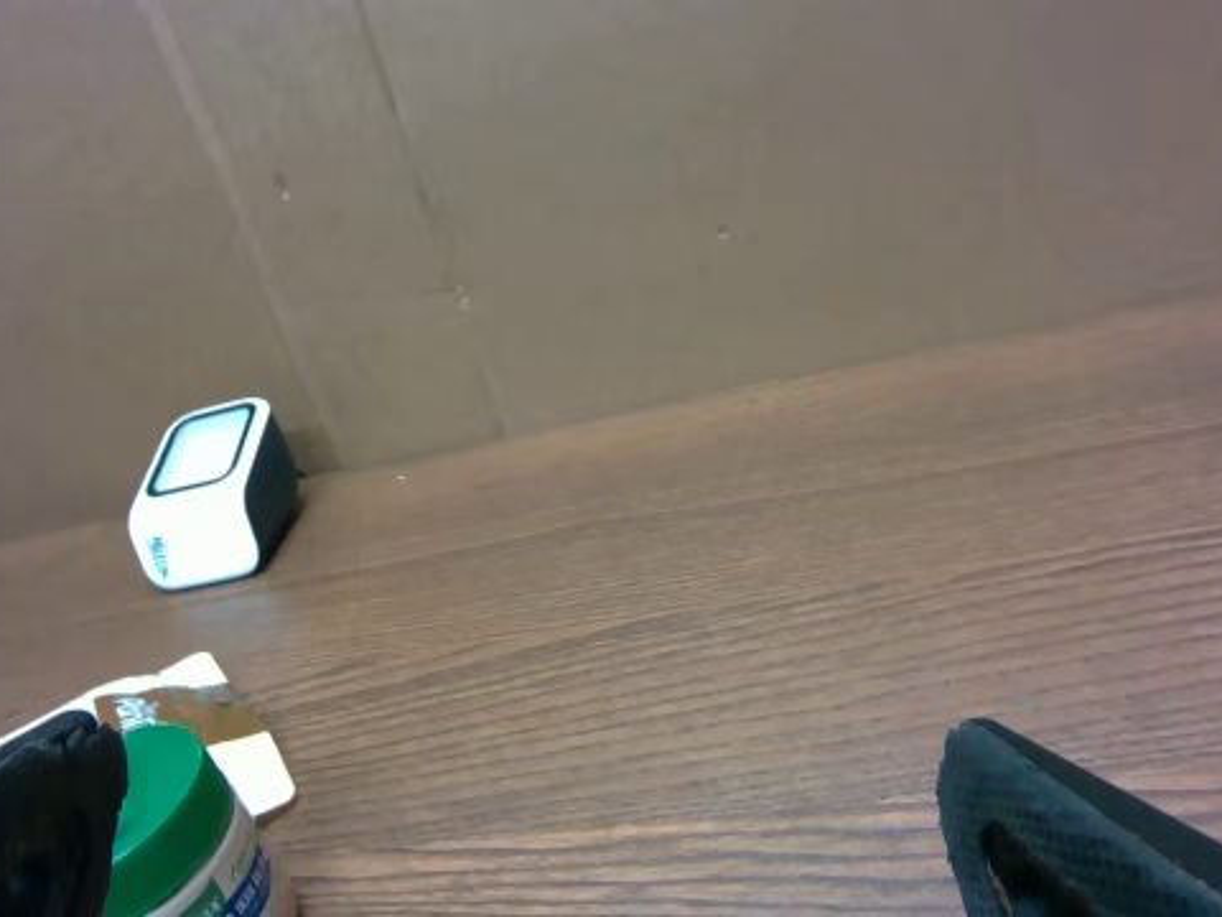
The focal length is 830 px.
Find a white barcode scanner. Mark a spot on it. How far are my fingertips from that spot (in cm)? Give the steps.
Where the fingertips would meet: pixel (545, 757), depth ≈ 9.5 cm
White barcode scanner: pixel (212, 508), depth ≈ 54.7 cm
Ahead = object depth - fingertip depth = 54.7 - 9.5 = 45.2 cm
Right of the fingertips ≈ -22.2 cm
Down from the fingertips ≈ 0.1 cm
Straight-line distance = sqrt(ahead^2 + right^2 + down^2) = sqrt(45.2^2 + (-22.2)^2 + 0.1^2) = 50.4 cm
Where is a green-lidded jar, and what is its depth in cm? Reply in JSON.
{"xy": [189, 862], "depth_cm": 25.3}
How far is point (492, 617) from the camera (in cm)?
44.4
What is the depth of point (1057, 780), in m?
0.075
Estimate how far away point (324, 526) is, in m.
0.605
